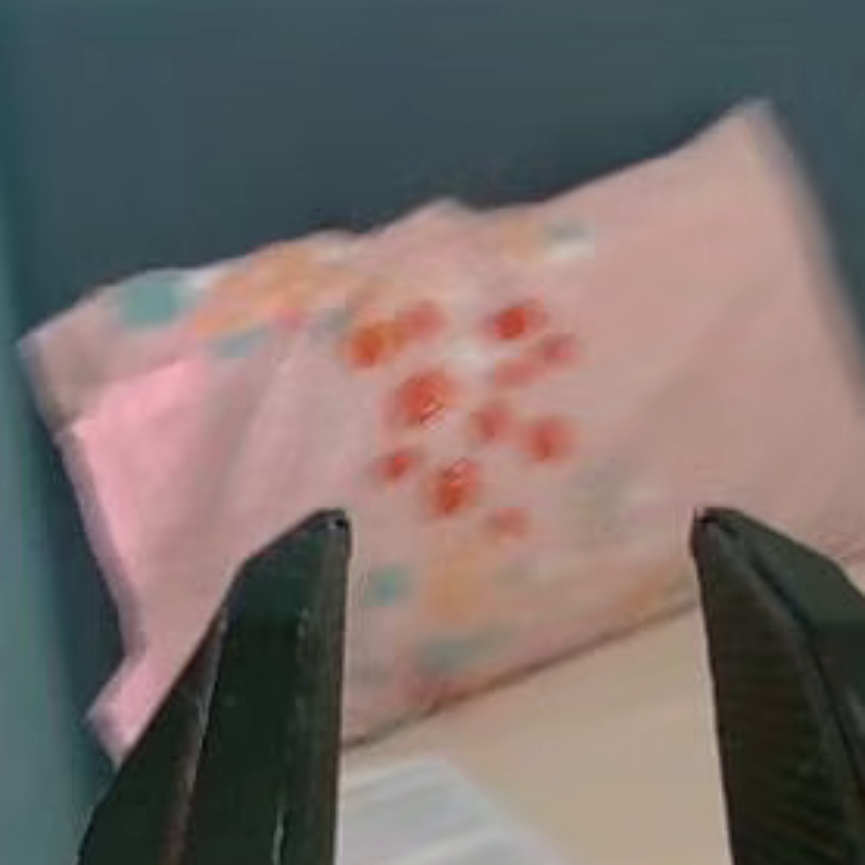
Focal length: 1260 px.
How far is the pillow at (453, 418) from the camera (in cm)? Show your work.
Actual size ~ 32.8 cm
Edge pixels: (398, 221), (524, 671)
Size in the image = sqrt((524 - 398)**2 + (671 - 221)**2) = 467 px
Depth = focal length * actual size / size in the image = 1260 * 32.8 / 467 = 88.5 cm
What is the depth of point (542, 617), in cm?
87.6
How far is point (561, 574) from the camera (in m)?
0.869
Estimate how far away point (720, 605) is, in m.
0.105
